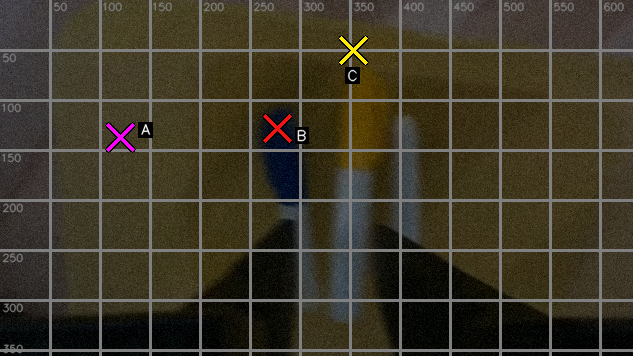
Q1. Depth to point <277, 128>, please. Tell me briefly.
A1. Estimated at 13.7 cm.

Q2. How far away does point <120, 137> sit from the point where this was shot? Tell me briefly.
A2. I'd say 15.0 cm.

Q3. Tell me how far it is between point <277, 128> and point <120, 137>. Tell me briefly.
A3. I get 6.8 cm.

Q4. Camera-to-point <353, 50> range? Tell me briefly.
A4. Its depth is about 13.8 cm.

